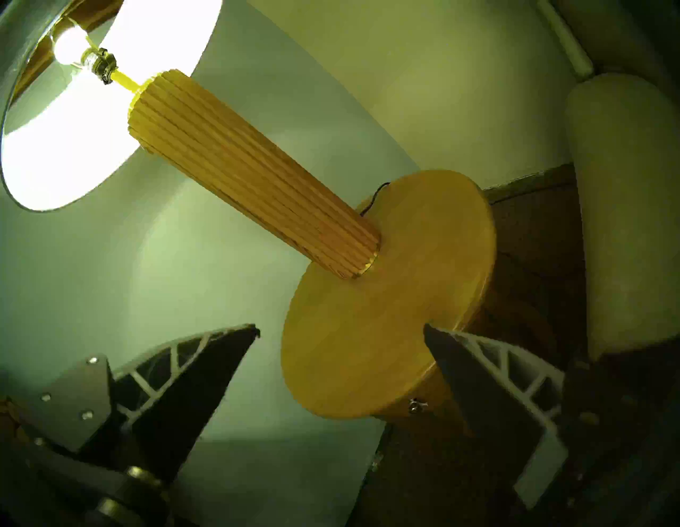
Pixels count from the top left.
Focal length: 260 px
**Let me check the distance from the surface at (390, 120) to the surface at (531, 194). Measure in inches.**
27.0 in

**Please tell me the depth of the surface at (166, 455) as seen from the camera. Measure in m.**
0.059 m

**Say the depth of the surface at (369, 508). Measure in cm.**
76.2 cm

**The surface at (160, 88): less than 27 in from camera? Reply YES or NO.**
YES

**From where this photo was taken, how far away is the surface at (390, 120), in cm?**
110.0 cm

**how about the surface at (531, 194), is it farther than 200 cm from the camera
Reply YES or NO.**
NO

